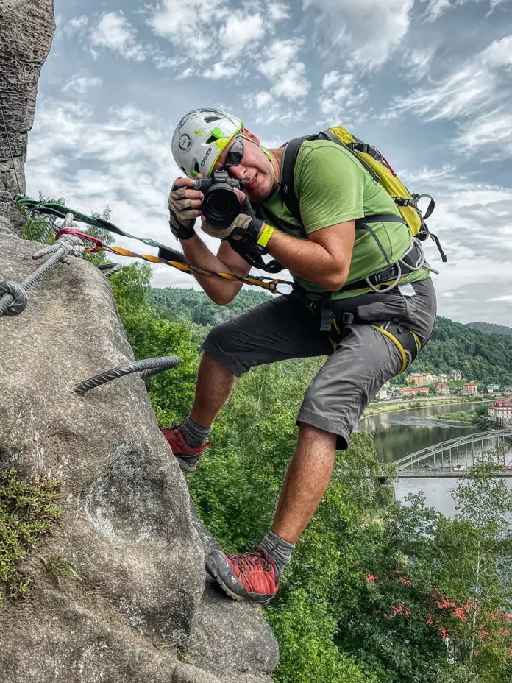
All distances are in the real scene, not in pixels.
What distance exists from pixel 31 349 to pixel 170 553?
1216mm

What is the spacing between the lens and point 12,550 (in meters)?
2.08

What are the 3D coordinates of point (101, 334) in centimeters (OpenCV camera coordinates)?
(-84, -4, 279)

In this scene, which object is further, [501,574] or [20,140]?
[501,574]

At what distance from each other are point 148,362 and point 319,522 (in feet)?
64.6

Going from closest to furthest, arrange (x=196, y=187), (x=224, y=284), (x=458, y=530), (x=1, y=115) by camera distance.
(x=196, y=187) → (x=224, y=284) → (x=1, y=115) → (x=458, y=530)

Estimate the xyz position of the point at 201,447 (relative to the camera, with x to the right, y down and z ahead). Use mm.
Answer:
(-421, 809, 3982)

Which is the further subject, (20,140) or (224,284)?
(20,140)

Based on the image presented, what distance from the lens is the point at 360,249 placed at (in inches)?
130

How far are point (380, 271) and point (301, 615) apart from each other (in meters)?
16.8

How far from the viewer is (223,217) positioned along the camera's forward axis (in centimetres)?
307

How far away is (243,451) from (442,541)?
35.5ft

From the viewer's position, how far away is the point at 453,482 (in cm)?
6936

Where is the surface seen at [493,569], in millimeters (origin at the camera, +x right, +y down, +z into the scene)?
(10688, 10248, 23653)

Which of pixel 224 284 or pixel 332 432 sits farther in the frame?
pixel 224 284

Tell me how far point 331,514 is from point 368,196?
2005 cm

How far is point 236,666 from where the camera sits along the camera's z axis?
9.90 feet

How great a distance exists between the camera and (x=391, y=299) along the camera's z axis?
3429mm

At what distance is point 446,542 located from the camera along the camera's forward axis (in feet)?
84.0

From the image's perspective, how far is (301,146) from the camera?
3262mm

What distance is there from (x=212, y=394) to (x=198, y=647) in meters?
1.56

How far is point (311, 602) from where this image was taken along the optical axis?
1905cm

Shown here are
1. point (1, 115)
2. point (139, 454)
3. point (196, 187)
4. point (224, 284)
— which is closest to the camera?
point (139, 454)
